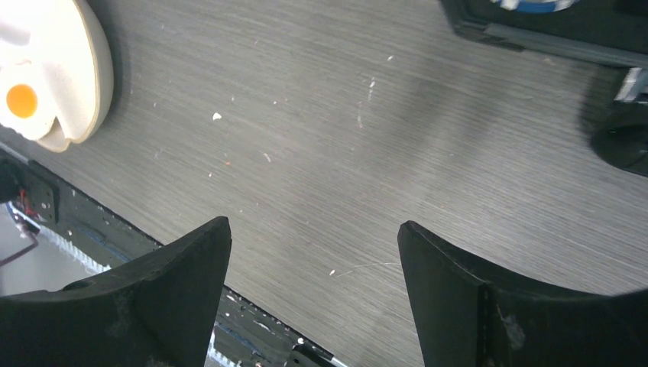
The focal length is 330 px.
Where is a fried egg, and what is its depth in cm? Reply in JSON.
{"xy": [27, 115], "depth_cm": 38.9}
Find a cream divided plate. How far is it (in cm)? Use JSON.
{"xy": [57, 79], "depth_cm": 36.1}
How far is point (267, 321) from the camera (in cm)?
37.9
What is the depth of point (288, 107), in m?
0.281
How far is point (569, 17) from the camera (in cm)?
14.3
